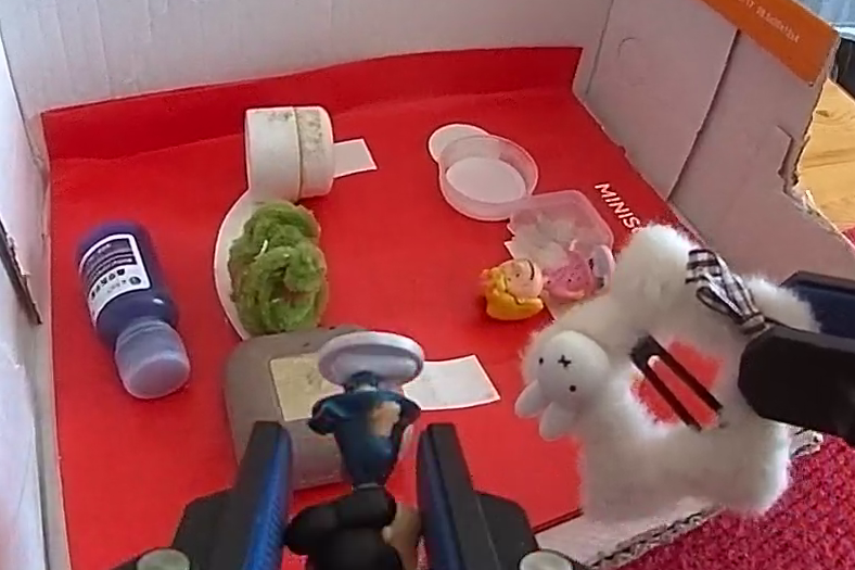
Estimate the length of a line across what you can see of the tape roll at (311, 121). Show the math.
Actual size ≈ 3.4 cm
Edges: (313, 106), (318, 196)
Size in pixels = √((318 - 313)² + (196 - 106)²) = 90 px
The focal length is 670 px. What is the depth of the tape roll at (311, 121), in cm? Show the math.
Distance = focal length × actual size / size in pixels = 670 × 3.4 / 90 = 25.3 cm
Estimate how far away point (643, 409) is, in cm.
11.8
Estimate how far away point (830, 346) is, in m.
0.094
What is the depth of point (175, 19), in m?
0.244
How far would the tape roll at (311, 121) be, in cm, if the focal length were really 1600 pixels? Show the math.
Distance = focal length × actual size / size in pixels = 1600 × 3.4 / 90 = 60.4 cm
